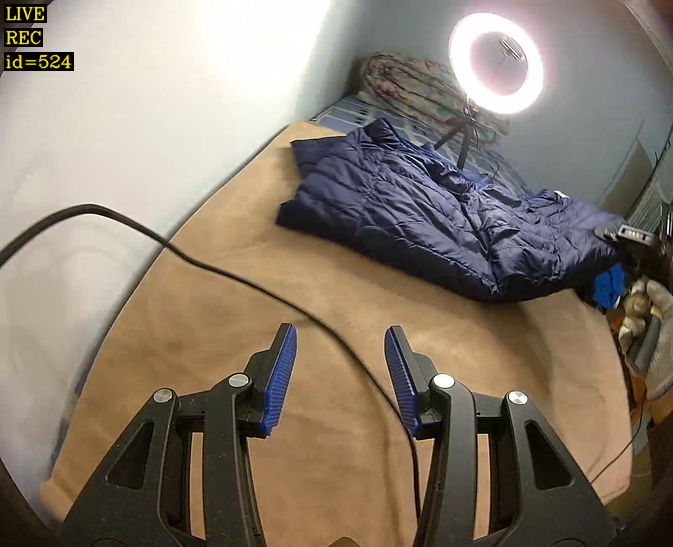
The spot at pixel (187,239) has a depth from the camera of 23 centimetres.
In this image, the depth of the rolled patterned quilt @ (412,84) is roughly 88 centimetres.
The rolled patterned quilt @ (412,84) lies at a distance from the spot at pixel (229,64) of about 100 centimetres.
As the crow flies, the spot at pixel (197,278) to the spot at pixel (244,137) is 23 centimetres.
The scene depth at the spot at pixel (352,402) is 19 centimetres.
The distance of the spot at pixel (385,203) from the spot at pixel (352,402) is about 25 centimetres.
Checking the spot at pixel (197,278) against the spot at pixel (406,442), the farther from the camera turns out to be the spot at pixel (197,278).
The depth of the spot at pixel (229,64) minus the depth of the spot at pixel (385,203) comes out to -14 centimetres.
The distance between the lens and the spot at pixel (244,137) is 32 centimetres.
